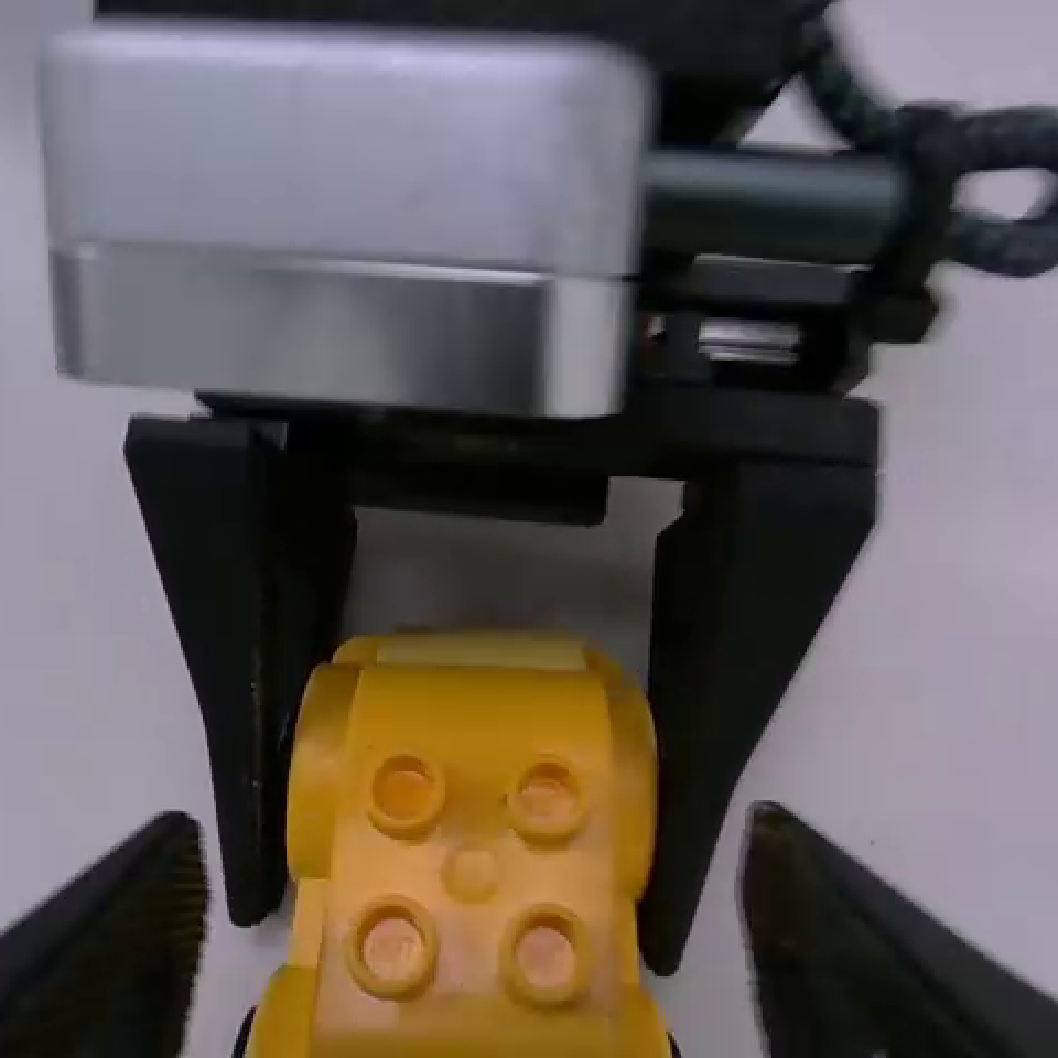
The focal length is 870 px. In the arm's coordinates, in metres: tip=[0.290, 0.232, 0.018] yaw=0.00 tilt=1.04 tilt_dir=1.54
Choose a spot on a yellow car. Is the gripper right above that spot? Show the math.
Yellow car: at (472, 873)
Going straight down, the gripper lands at: (471, 856)
Error right in the image: about 0.000 m
Error up in the image: about -0.002 m
Image right, in the arm's axes = (cos(yaw), sin(yaw)) = (cos(0.00), sin(0.00)) = (1.000, 0.000)
Image up, in the arm's axes = (-sin(yaw), cos(yaw)) = (0.000, 1.000)
Move = error right * image right + error up * image up = 0.000 * (1.000, 0.000) + (-0.002) * (0.000, 1.000) = (0.000, -0.002) m
Target = tip + move = (0.290, 0.232) + (0.000, -0.002) = (0.290, 0.230) m
Length of the move = sqrt(0.000^2 + (-0.002)^2) = 0.002 m
Lined up (within 0.02 m)? 0.002 < 0.02, so yes
